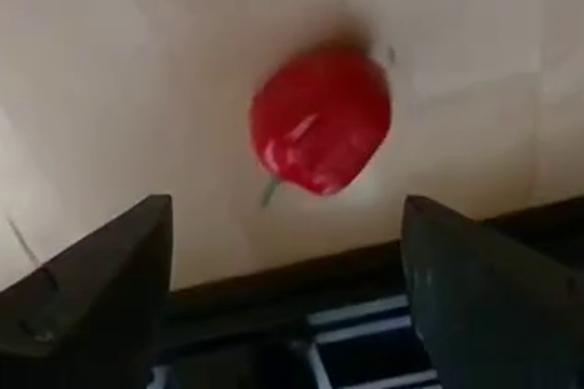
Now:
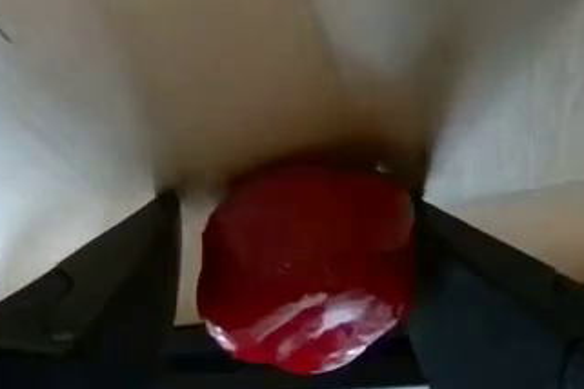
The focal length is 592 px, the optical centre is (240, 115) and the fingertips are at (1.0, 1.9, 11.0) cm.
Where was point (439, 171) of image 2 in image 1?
[401, 69]
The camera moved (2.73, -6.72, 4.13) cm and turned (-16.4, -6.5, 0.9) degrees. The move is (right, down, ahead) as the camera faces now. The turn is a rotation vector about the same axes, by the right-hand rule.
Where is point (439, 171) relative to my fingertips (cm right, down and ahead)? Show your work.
Same point in image 1: (401, 69)
Lens distortion: small
Corrected for the turn = (401, 69) rotated by (16.4, 6.5, -0.9) degrees = (488, -120)
Disparity in y = -120 - 171 = -291 px
Pixels from centre = -120 - 115 = -235 px
Depth = (focal length * move down - pixels from centre * move ahead) / disparity = (592 * (-6.72) - (-235) * 4.13) / (-291) = (-3978.24 - (-970.55)) / (-291) = -3007.69 / (-291) = 10.3 cm
Right of the camera = (x - centre x) * depth / focal length = (439 - 240) * 10.3 / 592 = 3.5 cm
Down from the camera = (y - centre y) * depth / focal length = (171 - 115) * 10.3 / 592 = 1.0 cm
Offset = (right, down, depth) - fingertips = (3.5, 1.0, 10.3) - (1.0, 1.9, 11.0) = (2.5, -0.9, -0.7) cm
Between the fingers? maybe
